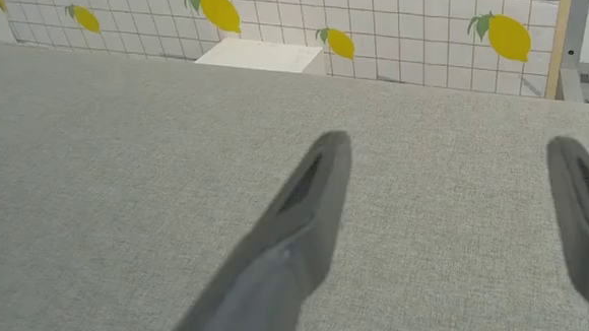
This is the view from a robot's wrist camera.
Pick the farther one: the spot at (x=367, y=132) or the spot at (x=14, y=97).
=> the spot at (x=14, y=97)
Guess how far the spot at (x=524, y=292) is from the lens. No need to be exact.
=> 10 inches
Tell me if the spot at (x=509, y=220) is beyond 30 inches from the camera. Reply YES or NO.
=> NO
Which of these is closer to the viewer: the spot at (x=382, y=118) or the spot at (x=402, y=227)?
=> the spot at (x=402, y=227)
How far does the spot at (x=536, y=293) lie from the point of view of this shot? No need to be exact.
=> 10 inches
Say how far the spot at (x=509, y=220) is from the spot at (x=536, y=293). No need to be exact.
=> 2 inches
